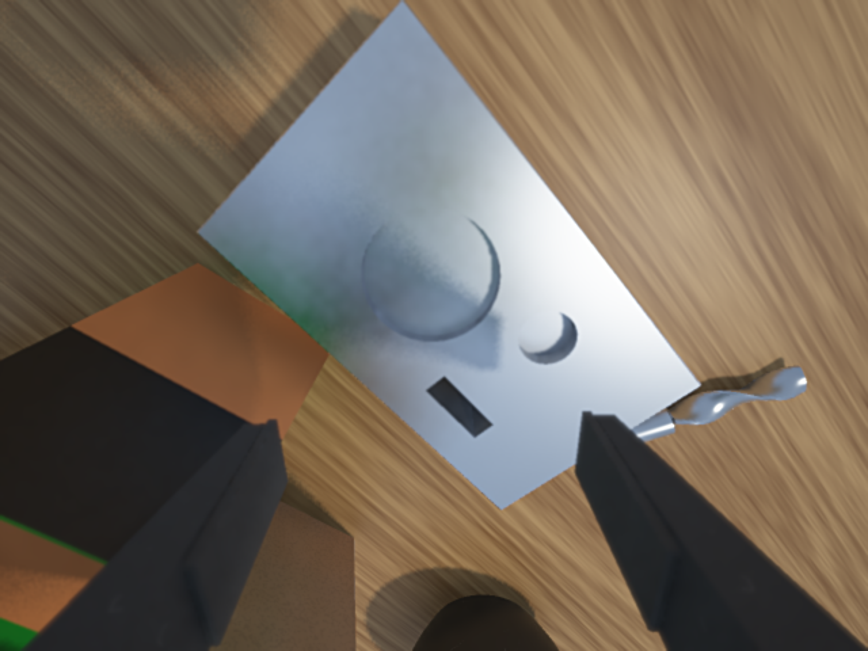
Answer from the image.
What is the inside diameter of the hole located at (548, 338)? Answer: About 16 millimeters.
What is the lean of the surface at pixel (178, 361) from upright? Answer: About 0°.
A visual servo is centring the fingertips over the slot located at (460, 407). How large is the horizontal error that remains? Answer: About 16 millimeters.
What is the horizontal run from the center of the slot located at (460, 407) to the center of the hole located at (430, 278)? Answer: About 39 millimeters.
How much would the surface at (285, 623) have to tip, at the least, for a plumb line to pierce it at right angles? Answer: About 68°.
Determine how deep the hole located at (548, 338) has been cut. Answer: About 6 millimeters.
